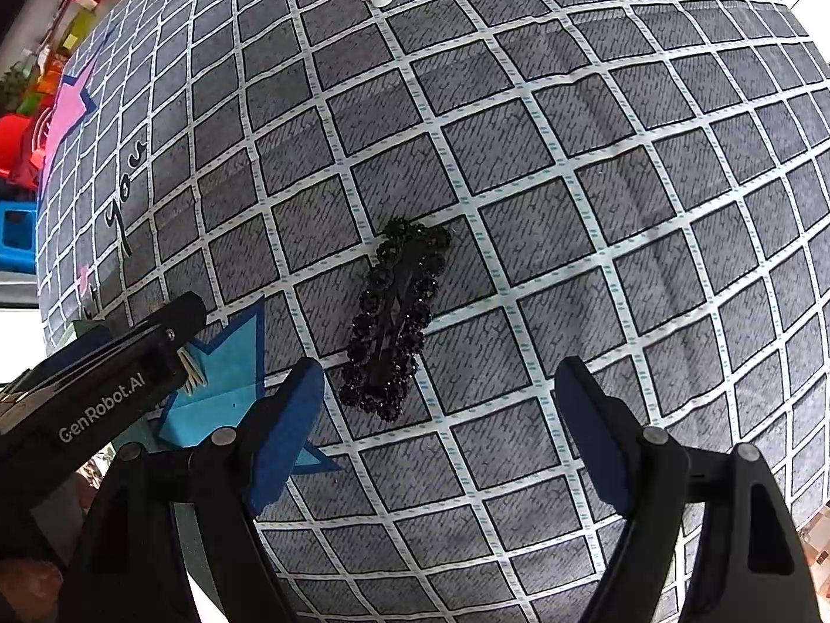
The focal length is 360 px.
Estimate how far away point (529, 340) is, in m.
0.135
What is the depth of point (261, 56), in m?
0.164
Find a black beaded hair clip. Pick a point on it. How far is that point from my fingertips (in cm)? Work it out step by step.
Where the fingertips would meet: pixel (440, 368), depth ≈ 12.9 cm
Black beaded hair clip: pixel (390, 322), depth ≈ 13.7 cm
Forward = object depth − fingertip depth = 13.7 − 12.9 = 0.8 cm
Right of the fingertips ≈ -1.9 cm
Down from the fingertips ≈ -1.6 cm
Distance = √(forward² + right² + down²) = √(0.8² + (-1.9)² + (-1.6)²) = 2.6 cm
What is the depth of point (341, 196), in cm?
15.0
